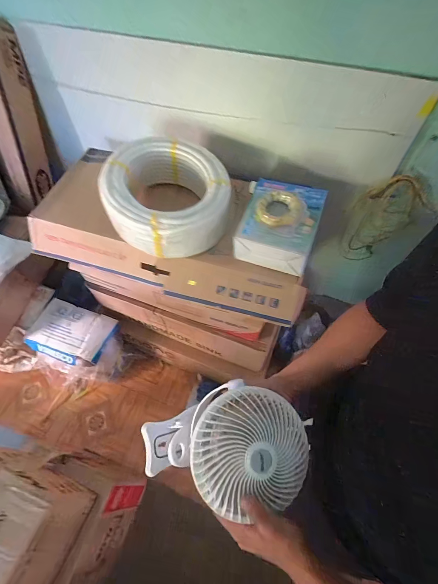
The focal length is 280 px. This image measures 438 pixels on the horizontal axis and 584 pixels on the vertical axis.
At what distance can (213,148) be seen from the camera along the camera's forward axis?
1.144m

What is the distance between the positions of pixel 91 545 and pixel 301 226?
4.029ft

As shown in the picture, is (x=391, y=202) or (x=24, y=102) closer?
(x=391, y=202)

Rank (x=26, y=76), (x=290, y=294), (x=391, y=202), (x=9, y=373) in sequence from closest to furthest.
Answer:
(x=290, y=294) → (x=391, y=202) → (x=26, y=76) → (x=9, y=373)

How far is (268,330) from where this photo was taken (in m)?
1.080

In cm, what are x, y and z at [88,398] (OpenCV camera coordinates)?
(-70.4, 57.5, 149.8)

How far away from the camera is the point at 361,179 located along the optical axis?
112.3 cm

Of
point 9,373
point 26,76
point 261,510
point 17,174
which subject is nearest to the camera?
point 261,510

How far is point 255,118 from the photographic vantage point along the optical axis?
0.920 meters

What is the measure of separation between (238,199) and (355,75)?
0.482 meters

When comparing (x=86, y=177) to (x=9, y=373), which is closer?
(x=86, y=177)

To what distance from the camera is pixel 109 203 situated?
2.619 ft

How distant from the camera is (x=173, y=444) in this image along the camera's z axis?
1.523 feet

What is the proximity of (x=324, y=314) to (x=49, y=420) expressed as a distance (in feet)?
5.025

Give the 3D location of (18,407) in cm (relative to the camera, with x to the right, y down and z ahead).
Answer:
(-105.1, 60.6, 145.6)

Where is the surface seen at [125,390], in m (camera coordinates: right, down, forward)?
(-0.492, 0.519, 1.462)

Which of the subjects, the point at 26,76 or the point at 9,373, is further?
the point at 9,373

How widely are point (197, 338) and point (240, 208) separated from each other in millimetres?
590

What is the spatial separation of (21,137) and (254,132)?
1053 mm

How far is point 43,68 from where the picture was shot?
110.5 cm

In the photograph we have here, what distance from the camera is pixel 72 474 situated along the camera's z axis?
881mm

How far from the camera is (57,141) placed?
146.0 cm

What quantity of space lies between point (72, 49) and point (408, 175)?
4.066 ft
